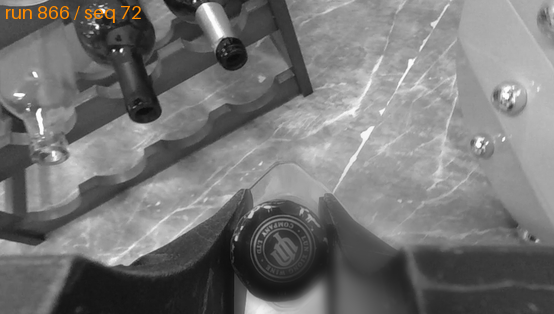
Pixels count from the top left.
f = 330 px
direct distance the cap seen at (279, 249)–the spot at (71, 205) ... 443 millimeters
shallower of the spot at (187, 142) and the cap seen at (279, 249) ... The cap seen at (279, 249)
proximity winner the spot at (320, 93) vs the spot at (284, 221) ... The spot at (284, 221)
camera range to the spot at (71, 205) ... 450 millimeters
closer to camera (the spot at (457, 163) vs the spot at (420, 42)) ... The spot at (457, 163)
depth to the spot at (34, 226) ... 448 millimeters
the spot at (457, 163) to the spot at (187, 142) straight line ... 331 millimeters
